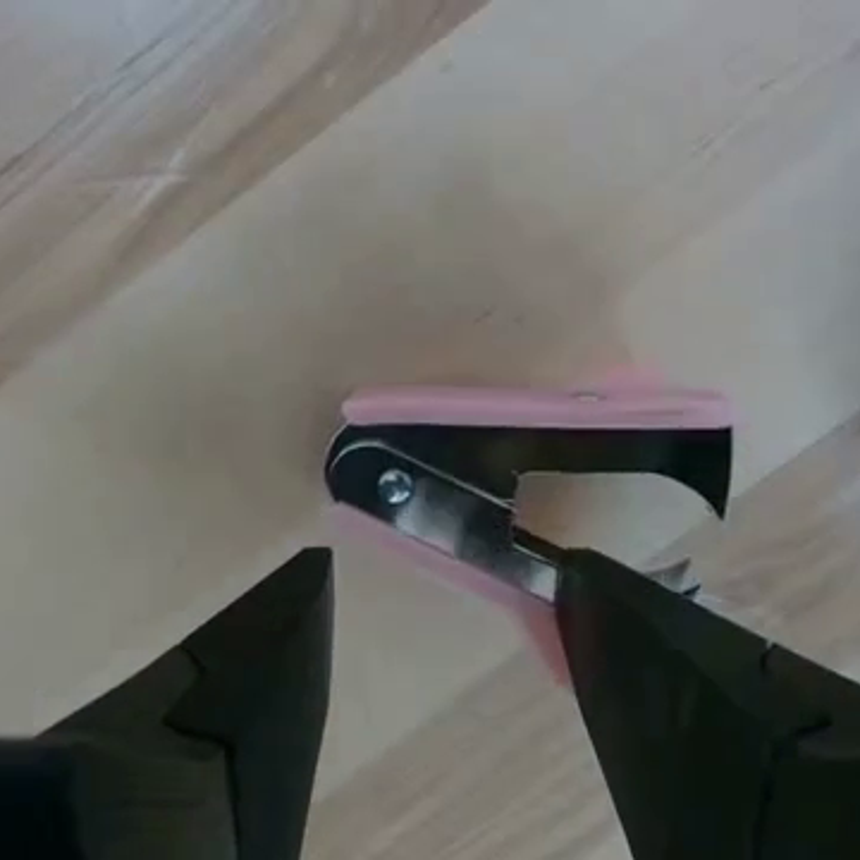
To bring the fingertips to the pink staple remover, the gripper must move 0 centimetres left, 2 centimetres up and 0 centimetres forward.
